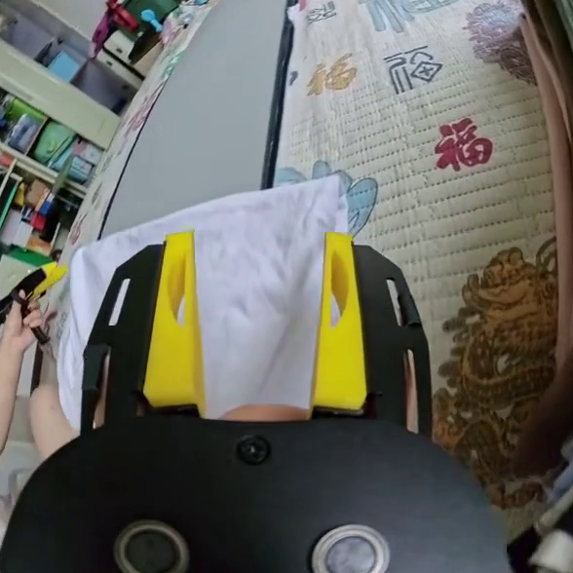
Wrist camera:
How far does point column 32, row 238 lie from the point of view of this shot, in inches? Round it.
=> 81
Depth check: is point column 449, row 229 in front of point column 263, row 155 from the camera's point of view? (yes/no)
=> yes
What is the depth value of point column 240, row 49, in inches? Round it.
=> 18
